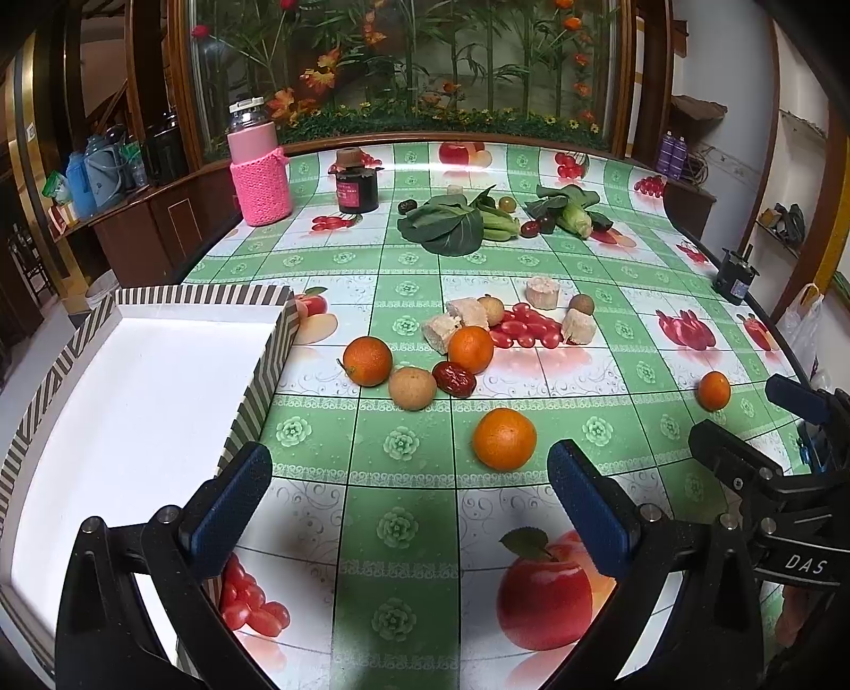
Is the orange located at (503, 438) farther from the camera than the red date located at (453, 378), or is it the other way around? the red date
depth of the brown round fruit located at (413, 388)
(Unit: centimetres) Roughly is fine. 19 cm
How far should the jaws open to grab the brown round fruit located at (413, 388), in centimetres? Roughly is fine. 3 cm
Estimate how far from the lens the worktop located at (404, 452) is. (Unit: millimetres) 179 mm
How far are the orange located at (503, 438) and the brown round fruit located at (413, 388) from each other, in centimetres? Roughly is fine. 6 cm
